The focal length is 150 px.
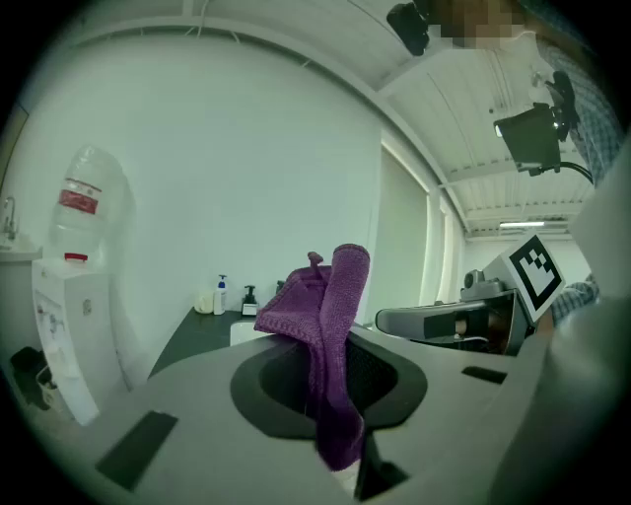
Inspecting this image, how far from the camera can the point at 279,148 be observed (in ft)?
2.52

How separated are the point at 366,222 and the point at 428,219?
196.1 cm

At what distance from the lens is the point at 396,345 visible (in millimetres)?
67

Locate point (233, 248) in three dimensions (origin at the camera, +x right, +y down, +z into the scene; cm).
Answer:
(-41.6, -2.2, 67.2)

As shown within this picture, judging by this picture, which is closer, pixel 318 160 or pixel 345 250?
pixel 345 250

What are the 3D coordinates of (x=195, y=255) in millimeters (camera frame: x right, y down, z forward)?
(-570, 16, 581)

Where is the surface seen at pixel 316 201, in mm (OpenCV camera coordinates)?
(-7, -321, 909)

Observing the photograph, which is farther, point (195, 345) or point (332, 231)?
point (332, 231)

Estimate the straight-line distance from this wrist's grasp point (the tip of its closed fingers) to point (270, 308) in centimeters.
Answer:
4.6

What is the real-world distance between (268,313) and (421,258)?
2620 millimetres

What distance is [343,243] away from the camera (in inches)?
40.19

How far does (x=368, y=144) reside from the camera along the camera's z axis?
1.17 metres

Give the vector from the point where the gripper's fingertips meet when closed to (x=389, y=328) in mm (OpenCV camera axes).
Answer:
(69, 29, 31)

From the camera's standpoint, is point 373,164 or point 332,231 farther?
point 373,164

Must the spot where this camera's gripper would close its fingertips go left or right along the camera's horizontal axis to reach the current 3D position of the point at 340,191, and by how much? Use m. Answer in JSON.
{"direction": "right", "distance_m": 0.151}

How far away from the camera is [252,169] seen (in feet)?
2.30

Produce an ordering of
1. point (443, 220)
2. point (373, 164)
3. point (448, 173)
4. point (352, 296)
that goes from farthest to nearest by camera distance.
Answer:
point (443, 220) → point (448, 173) → point (373, 164) → point (352, 296)

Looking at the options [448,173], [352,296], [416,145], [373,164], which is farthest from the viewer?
[448,173]

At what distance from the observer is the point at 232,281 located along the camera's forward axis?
671 mm

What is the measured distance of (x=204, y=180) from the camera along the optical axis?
22.96 inches

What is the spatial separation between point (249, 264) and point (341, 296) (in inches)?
28.63

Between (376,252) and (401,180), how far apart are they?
119.2 cm

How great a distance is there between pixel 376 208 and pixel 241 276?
1.14 meters

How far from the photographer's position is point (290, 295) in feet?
0.30

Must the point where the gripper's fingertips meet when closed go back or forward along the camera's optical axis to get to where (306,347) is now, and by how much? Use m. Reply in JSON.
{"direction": "back", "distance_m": 0.033}

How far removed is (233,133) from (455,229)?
4.27 meters

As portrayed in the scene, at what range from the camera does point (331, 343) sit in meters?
0.07
